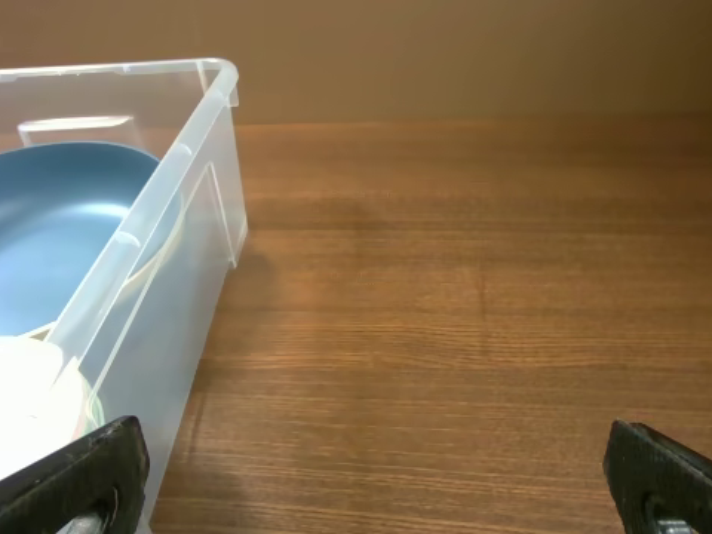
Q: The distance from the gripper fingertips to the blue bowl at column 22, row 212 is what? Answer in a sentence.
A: Measured from the fingertips, the blue bowl is 398 millimeters away.
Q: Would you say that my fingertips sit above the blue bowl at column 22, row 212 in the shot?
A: No.
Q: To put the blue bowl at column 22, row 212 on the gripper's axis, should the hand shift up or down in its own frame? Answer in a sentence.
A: In gripper coordinates, the vertical direction toward the blue bowl at column 22, row 212 is down.
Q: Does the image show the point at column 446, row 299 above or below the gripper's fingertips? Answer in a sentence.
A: In the image, the point at column 446, row 299 is above the gripper's fingertips.
